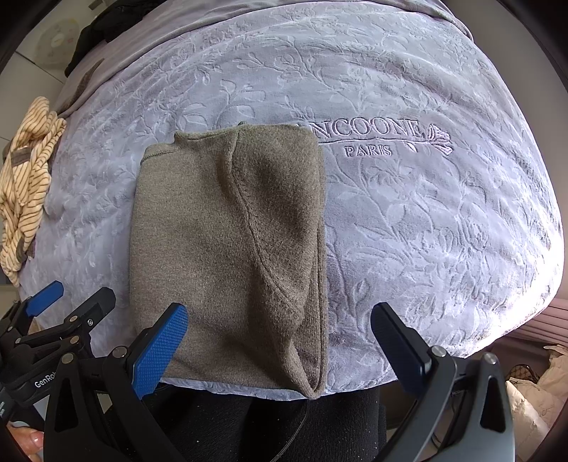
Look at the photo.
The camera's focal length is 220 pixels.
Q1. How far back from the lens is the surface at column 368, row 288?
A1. The surface at column 368, row 288 lies at roughly 0.191 m from the camera.

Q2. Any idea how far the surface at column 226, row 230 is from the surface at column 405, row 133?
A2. Going straight from the surface at column 226, row 230 to the surface at column 405, row 133 covers 0.243 m.

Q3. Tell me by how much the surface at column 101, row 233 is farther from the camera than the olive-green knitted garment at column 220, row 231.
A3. The distance from the camera to the surface at column 101, row 233 exceeds that to the olive-green knitted garment at column 220, row 231 by 0.097 m.

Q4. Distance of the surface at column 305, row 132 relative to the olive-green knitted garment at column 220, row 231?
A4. As the crow flies, the olive-green knitted garment at column 220, row 231 to the surface at column 305, row 132 is 0.121 m.

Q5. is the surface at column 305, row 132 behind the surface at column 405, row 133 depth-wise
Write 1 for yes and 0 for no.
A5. 0

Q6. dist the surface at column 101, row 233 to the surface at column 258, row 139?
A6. The direct distance between the surface at column 101, row 233 and the surface at column 258, row 139 works out to 0.316 m.

